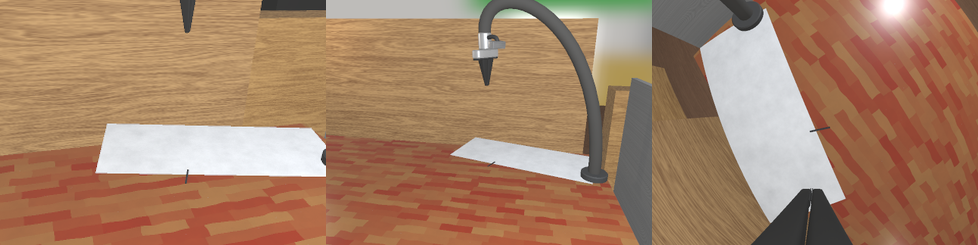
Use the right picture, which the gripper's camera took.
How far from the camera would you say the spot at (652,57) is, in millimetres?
About 1298 millimetres
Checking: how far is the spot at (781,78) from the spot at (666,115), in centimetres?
About 123.1 centimetres
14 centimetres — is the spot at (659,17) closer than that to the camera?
No
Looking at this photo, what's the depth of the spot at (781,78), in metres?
About 0.431 metres
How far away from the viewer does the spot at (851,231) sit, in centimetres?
About 44.1 centimetres
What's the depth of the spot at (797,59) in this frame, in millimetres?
About 426 millimetres
